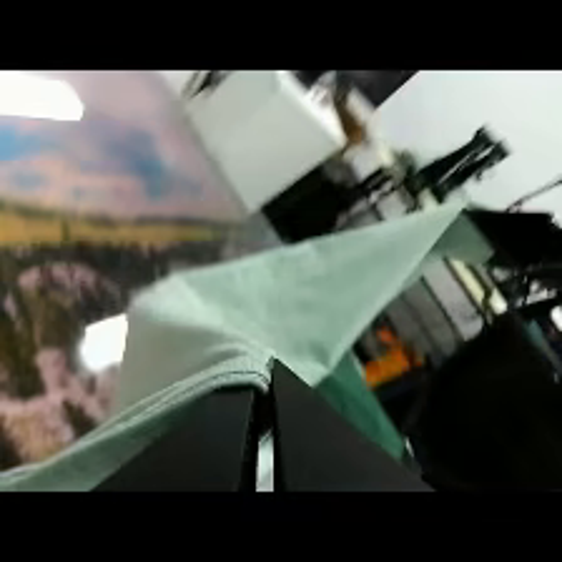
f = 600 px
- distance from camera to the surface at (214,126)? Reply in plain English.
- The surface at (214,126) appears at a camera distance of 2610 millimetres.
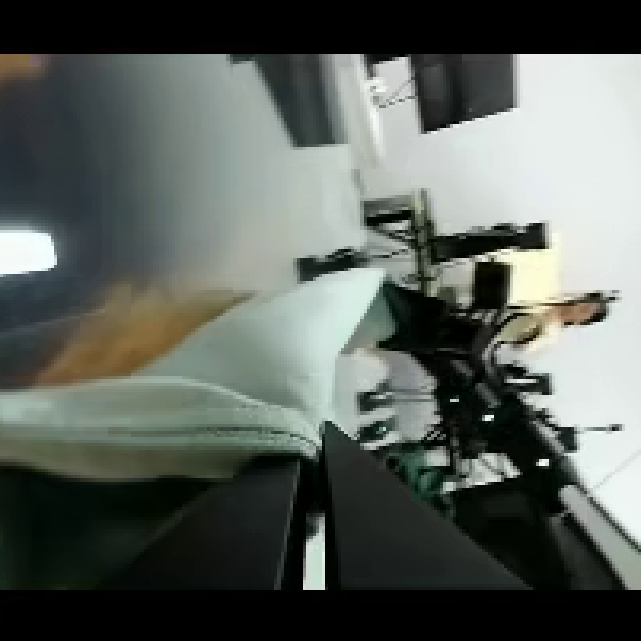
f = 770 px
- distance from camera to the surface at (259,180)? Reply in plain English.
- The surface at (259,180) appears at a camera distance of 593 millimetres.
